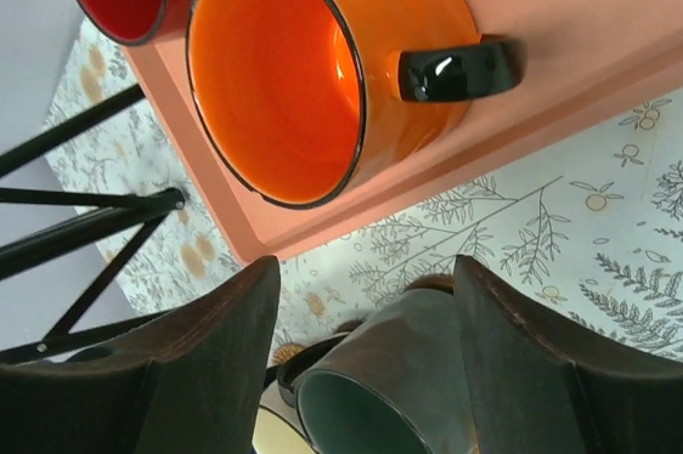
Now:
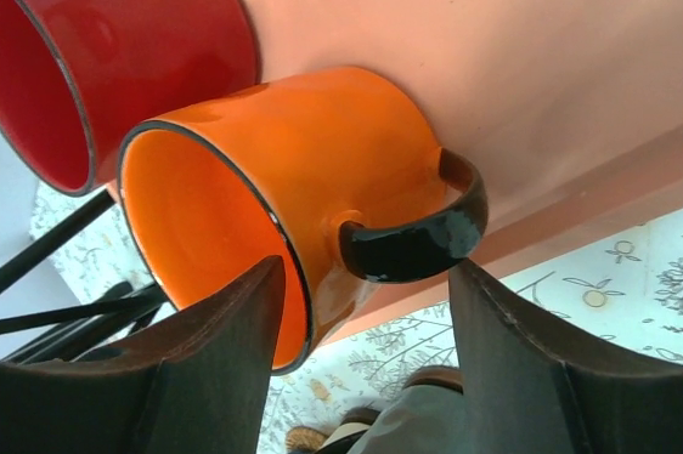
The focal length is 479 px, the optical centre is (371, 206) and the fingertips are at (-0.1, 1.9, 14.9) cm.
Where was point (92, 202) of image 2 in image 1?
[116, 97]
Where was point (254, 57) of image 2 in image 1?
out of view
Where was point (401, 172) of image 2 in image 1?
[447, 40]
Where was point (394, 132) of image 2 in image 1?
[447, 8]
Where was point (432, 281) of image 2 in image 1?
[438, 169]
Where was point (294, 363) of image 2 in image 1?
[324, 199]
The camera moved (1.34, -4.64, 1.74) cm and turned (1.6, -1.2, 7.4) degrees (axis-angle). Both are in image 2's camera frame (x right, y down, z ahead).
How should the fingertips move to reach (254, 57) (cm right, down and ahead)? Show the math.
In image 1: out of view, so can't triangulate
Depth by eye ≈ 21.2 cm
Right of the camera = (x − centre x) × depth ÷ focal length = (254 − 371) × 21.2 ÷ 479 = -5.2 cm
Down from the camera = (y − centre y) × depth ÷ focal length = (57 − 206) × 21.2 ÷ 479 = -6.6 cm
Offset = (right, down, depth) − fingertips = (-5.2, -6.6, 21.2) − (-0.1, 1.9, 14.9) = (-5.1, -8.5, 6.3) cm
If I closed now, would that point be between the fingertips? no
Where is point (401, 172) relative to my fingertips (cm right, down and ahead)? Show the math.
In image 1: (447, 40)
Lens distortion: small
Corrected for the turn = (447, 40) rotated by (-1.6, 1.2, -7.4) degrees = (435, 45)
Disparity in y = 45 − 172 = -127 px
Pixels from centre = 45 − 206 = -161 px
Depth = (focal length × move down − pixels from centre × move ahead) ÷ disparity = (479 × (-4.64) − (-161) × 1.74) ÷ (-127) = (-2222.56 − (-280.14)) ÷ (-127) = -1942.42 ÷ (-127) = 15.3 cm
Right of the camera = (x − centre x) × depth ÷ focal length = (401 − 371) × 15.3 ÷ 479 = 1.0 cm
Down from the camera = (y − centre y) × depth ÷ focal length = (172 − 206) × 15.3 ÷ 479 = -1.1 cm
Offset = (right, down, depth) − fingertips = (1.0, -1.1, 15.3) − (-0.1, 1.9, 14.9) = (1.1, -3.0, 0.4) cm
If I closed now, would that point be between the fingertips? no
